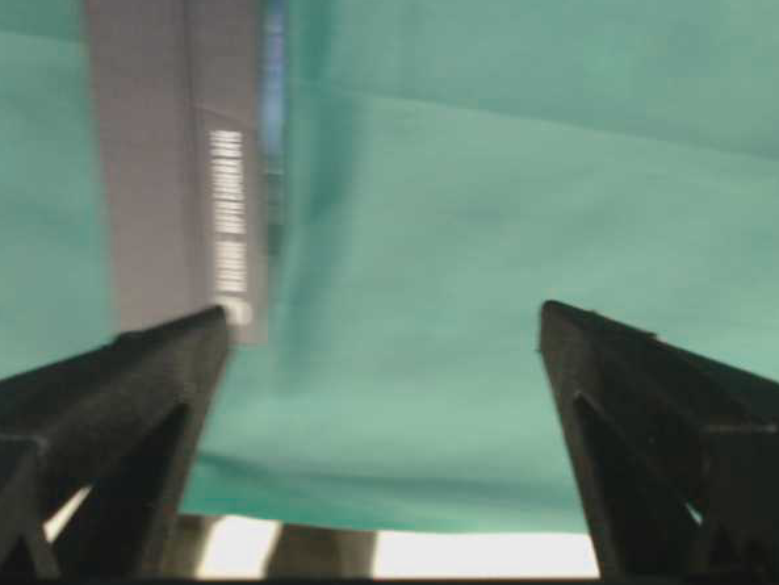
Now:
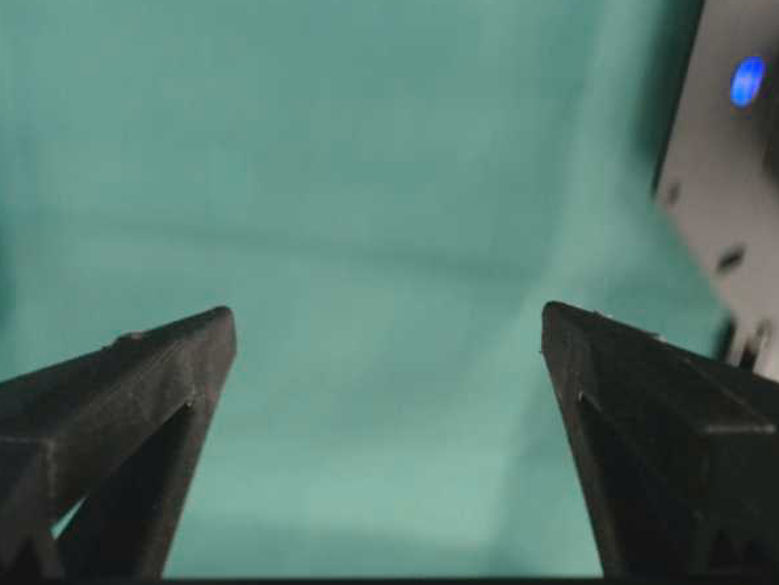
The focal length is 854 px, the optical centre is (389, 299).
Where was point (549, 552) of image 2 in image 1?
out of view
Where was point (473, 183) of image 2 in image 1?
out of view
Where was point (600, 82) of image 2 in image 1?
out of view
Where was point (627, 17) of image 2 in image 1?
out of view
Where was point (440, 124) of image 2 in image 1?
out of view
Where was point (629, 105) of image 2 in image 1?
out of view
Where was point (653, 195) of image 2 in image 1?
out of view
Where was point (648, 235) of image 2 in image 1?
out of view
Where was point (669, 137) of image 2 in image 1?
out of view
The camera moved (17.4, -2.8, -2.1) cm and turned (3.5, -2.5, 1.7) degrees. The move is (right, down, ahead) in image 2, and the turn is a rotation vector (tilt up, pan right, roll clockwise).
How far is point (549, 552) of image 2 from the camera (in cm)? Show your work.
In image 1: out of view, so can't triangulate
Depth ≈ 44.7 cm
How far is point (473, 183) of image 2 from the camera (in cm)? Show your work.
In image 1: out of view, so can't triangulate
Depth ≈ 37.0 cm
